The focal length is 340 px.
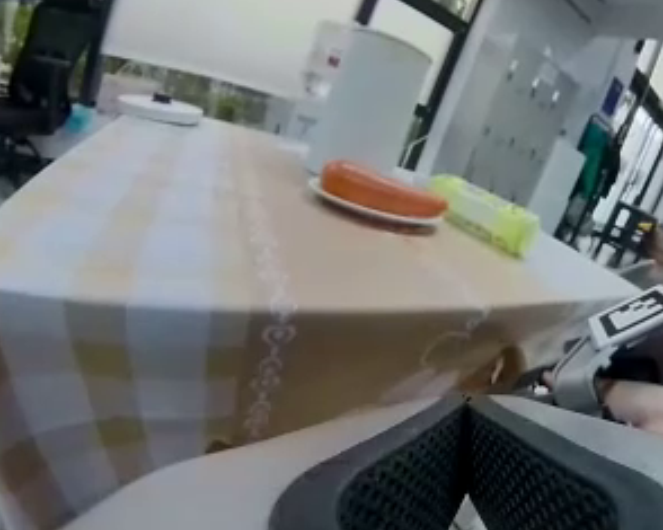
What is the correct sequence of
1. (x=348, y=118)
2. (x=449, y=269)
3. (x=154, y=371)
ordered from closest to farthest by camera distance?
1. (x=154, y=371)
2. (x=449, y=269)
3. (x=348, y=118)

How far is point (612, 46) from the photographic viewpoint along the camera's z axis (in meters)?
2.46

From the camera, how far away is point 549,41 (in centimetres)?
234.1

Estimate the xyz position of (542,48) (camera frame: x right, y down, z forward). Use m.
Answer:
(1.537, -1.734, 2.008)

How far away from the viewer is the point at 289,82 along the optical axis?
7.953ft

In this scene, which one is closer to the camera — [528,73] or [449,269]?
[449,269]

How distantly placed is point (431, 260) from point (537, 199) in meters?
2.99

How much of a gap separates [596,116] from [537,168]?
1.41m

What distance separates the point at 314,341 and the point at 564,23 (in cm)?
378.8

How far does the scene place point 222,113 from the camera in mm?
2439

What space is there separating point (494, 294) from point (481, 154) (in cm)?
238.6

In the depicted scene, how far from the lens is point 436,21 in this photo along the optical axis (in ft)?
7.82

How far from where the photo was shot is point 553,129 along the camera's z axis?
237.4cm

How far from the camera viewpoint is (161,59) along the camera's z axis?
214.8 cm

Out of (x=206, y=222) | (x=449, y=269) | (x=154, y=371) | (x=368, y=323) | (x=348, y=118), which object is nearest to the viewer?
(x=154, y=371)

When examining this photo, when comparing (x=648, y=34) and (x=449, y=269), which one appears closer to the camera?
(x=449, y=269)

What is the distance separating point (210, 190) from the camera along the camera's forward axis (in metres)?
0.33

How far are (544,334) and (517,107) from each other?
8.363 ft

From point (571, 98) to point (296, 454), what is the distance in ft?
10.99

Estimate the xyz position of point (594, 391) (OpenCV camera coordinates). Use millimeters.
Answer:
(142, 78, 151)

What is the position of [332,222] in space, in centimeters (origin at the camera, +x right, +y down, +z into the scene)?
(0.0, -4.2, 34.3)

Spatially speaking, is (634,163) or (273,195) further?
(634,163)

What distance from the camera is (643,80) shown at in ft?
9.09
